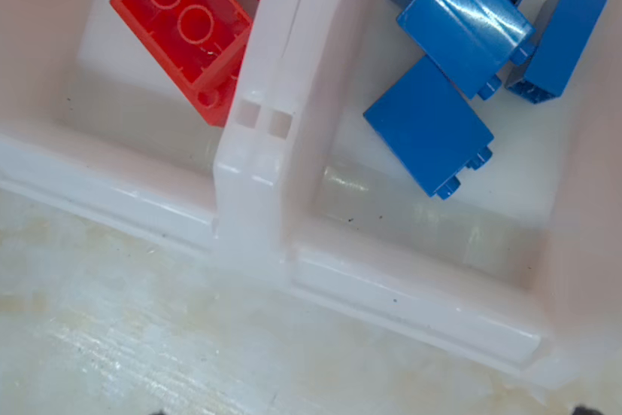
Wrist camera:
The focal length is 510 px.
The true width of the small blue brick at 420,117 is 38 mm.
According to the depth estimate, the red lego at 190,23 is 181 mm from the camera.
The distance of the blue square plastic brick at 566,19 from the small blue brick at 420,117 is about 62 mm.
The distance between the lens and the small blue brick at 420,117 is 185 mm.
